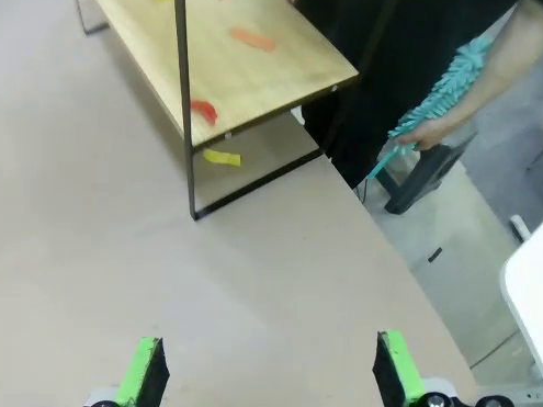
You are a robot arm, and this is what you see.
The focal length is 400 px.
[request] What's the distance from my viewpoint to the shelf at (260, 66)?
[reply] Approx. 390 mm.
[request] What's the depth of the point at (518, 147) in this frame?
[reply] Approx. 1866 mm.
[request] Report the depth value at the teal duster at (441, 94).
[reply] Approx. 642 mm.
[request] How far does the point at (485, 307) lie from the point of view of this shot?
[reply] Approx. 1435 mm.
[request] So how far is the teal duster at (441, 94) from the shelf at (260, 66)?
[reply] Approx. 404 mm.
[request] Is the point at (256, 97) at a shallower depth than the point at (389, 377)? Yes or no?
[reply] No.
